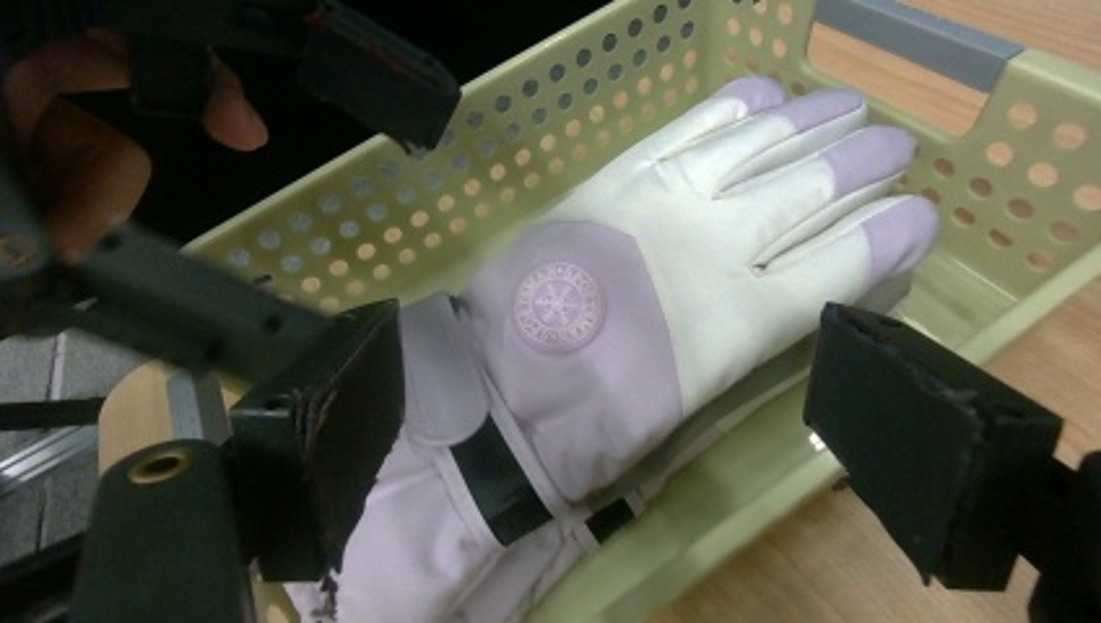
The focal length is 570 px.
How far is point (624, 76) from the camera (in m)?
0.284
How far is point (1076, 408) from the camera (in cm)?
19.5
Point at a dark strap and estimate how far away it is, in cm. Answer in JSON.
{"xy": [486, 481], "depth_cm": 15.8}
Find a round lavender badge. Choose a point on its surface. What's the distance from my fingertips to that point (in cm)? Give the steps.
Where the fingertips would meet: pixel (594, 344), depth ≈ 11.2 cm
Round lavender badge: pixel (559, 307), depth ≈ 17.9 cm
Ahead = object depth − fingertip depth = 17.9 − 11.2 = 6.7 cm
Right of the fingertips ≈ -0.6 cm
Down from the fingertips ≈ -0.8 cm
Straight-line distance = √(ahead² + right² + down²) = √(6.7² + (-0.6)² + (-0.8)²) = 6.8 cm
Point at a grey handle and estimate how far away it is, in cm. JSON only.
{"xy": [915, 37], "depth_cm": 20.5}
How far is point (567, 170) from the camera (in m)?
0.302
